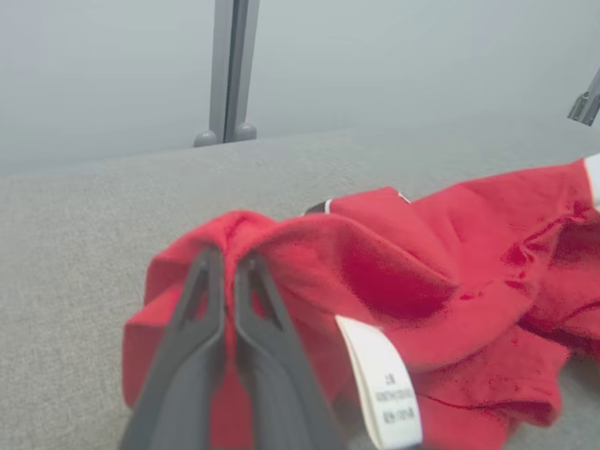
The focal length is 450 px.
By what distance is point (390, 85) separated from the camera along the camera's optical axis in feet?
2.86

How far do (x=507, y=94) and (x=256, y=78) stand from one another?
2.104 feet

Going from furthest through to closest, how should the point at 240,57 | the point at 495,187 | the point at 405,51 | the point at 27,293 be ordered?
the point at 405,51 → the point at 240,57 → the point at 495,187 → the point at 27,293

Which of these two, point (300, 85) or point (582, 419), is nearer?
point (582, 419)

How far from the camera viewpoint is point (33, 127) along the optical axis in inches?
21.85

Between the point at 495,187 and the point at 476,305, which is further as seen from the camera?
the point at 495,187

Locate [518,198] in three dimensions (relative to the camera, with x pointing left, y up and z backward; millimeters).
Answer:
(-114, 14, -252)

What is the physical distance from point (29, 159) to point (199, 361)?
2.049 feet

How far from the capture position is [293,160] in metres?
0.40

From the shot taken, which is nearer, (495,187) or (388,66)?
(495,187)

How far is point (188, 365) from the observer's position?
7.1 cm

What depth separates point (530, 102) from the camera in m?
1.13

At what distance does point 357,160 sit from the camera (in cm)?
41.3

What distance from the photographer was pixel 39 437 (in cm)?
16.5

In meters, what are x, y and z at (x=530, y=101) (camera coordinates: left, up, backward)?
(-0.539, 0.291, -1.128)

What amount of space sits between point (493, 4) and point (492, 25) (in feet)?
0.14

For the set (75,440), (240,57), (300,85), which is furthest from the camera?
(300,85)

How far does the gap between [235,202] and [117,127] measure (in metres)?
0.39

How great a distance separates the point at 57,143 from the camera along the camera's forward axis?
585 mm

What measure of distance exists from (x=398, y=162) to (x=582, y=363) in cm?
22.0

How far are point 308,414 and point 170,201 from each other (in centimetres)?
27.1

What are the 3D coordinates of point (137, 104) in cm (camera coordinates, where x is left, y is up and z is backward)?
(23.4, 17.4, -61.9)

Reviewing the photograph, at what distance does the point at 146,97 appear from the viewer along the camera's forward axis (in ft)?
2.04
